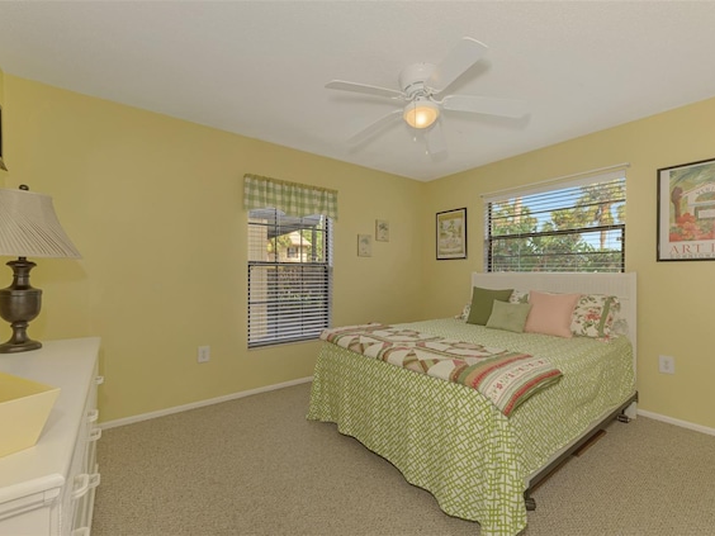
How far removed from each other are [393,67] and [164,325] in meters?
2.57

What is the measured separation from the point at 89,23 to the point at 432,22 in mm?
1762

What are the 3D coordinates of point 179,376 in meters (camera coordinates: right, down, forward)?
(-1.48, 0.91, 2.96)

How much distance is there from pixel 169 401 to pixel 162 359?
350 mm

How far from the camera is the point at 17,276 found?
1.71m

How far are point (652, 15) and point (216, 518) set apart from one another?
10.6 feet

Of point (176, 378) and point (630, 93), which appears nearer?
point (630, 93)

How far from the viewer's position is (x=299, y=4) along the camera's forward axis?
5.47 feet

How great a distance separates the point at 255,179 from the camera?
3.31 m

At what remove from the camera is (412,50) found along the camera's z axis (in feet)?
6.44

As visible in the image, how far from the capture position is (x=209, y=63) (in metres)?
2.17

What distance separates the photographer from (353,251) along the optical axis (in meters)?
4.04

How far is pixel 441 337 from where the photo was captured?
8.43 feet

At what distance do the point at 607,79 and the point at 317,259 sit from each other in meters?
2.85

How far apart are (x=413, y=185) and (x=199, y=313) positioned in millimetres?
3050

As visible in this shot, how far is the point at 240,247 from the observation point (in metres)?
3.29

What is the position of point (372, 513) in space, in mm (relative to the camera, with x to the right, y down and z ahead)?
(74, 1205, 1725)

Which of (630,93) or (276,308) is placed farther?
(276,308)

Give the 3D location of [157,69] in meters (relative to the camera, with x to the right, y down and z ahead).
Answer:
(-1.25, -1.25, 2.23)

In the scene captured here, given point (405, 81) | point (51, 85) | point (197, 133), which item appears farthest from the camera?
point (197, 133)

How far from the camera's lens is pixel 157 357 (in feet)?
9.40

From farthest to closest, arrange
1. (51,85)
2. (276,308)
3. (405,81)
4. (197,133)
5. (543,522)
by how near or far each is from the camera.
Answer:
(276,308)
(197,133)
(51,85)
(405,81)
(543,522)

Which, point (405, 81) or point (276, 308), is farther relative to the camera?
point (276, 308)
